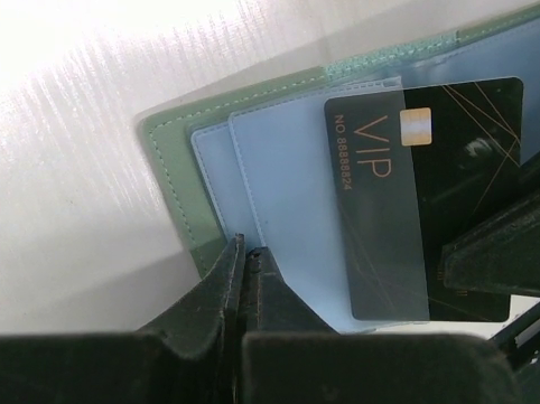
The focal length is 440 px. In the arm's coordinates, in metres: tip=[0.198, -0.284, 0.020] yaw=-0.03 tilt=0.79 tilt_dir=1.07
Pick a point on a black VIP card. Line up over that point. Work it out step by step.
Black VIP card: pixel (425, 157)
Spot straight below the gripper: (244, 250)
Gap right in the image ≈ 0.042 m
Gap up in the image ≈ 0.035 m
Image right, in the arm's axes = (cos(yaw), sin(yaw)) = (cos(-0.03), sin(-0.03)) = (1.000, -0.030)
Image up, in the arm's axes = (-sin(yaw), cos(yaw)) = (0.030, 1.000)
Move = gap right * image right + gap up * image up = 0.042 * (1.000, -0.030) + 0.035 * (0.030, 1.000) = (0.043, 0.034) m
New position = tip + move = (0.198, -0.284) + (0.043, 0.034) = (0.241, -0.250) m
Distance to move = sqrt(0.043^2 + 0.034^2) = 0.055 m
Lined up before moving (within 0.02 m)? 0.055 >= 0.02, so no
